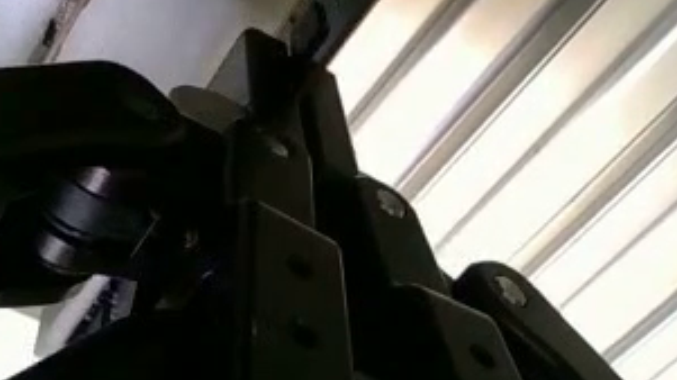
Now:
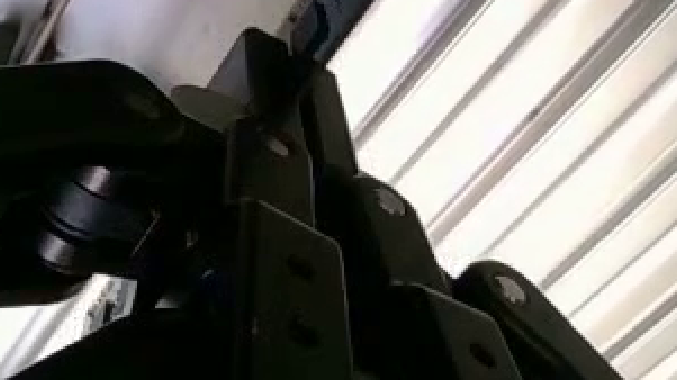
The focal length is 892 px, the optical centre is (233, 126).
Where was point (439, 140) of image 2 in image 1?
[469, 226]
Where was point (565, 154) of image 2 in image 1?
[612, 240]
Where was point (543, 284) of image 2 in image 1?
out of view
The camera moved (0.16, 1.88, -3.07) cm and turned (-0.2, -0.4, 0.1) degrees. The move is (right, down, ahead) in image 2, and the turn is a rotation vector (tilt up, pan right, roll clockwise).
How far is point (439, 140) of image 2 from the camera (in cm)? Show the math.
Same point in image 1: (469, 226)
Lens distortion: small
With the camera's turn undone = (469, 226) rotated by (0.2, 0.4, -0.1) degrees = (476, 223)
Disparity in y = 223 − 140 = 83 px
Pixels from centre = 223 − 126 = 97 px
Depth = (focal length × move down − pixels from centre × move ahead) / disparity = (892 × 1.88 − 97 × (-3.07)) / 83 = (1676.96 − (-297.79)) / 83 = 1974.75 / 83 = 23.8 cm
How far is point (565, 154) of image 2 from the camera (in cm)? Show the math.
Same point in image 1: (612, 240)
Lens distortion: small
With the camera's turn undone = (612, 240) rotated by (0.2, 0.4, -0.1) degrees = (619, 237)
Disparity in y = 237 − 154 = 83 px
Pixels from centre = 237 − 126 = 111 px
Depth = (focal length × move down − pixels from centre × move ahead) / disparity = (892 × 1.88 − 111 × (-3.07)) / 83 = (1676.96 − (-340.77)) / 83 = 2017.73 / 83 = 24.3 cm
